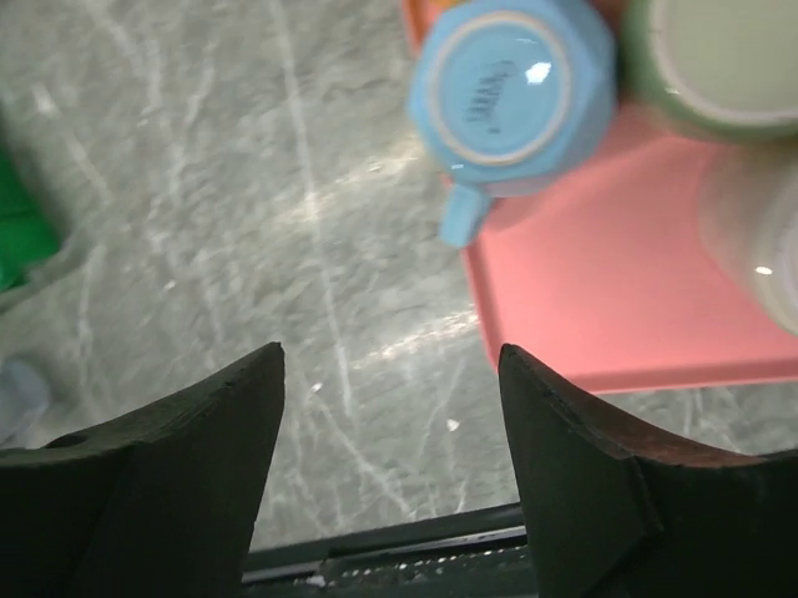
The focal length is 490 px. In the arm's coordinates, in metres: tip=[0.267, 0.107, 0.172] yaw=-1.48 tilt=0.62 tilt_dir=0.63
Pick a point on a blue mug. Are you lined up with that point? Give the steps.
Blue mug: pixel (514, 102)
Where the gripper would land, going straight down: (495, 240)
Error right in the image ≈ 0.025 m
Error up in the image ≈ 0.073 m
Image right, in the arm's axes = (cos(yaw), sin(yaw)) = (cos(-1.48), sin(-1.48)) = (0.091, -0.996)
Image up, in the arm's axes = (-sin(yaw), cos(yaw)) = (0.996, 0.091)
Move = error right × image right + error up × image up = 0.025 × (0.091, -0.996) + 0.073 × (0.996, 0.091) = (0.075, -0.018) m
Goal = tip + move = (0.267, 0.107) + (0.075, -0.018) = (0.342, 0.089) m
Length of the move = √(0.075² + (-0.018)²) = 0.077 m
Lined up (within 0.02 m)? 0.077 ≥ 0.02, so no
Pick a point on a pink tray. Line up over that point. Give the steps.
Pink tray: pixel (591, 273)
Where the gripper would land, going straight down: (495, 240)
Error right in the image ≈ 0.056 m
Error up in the image ≈ -0.015 m
Image right, in the arm's axes = (cos(yaw), sin(yaw)) = (cos(-1.48), sin(-1.48)) = (0.091, -0.996)
Image up, in the arm's axes = (-sin(yaw), cos(yaw)) = (0.996, 0.091)
Move = error right × image right + error up × image up = 0.056 × (0.091, -0.996) + (-0.015) × (0.996, 0.091) = (-0.010, -0.057) m
Goal = tip + move = (0.267, 0.107) + (-0.010, -0.057) = (0.257, 0.050) m
Length of the move = √((-0.010)² + (-0.057)²) = 0.058 m
Lined up before the move (within 0.02 m)? 0.058 ≥ 0.02, so no
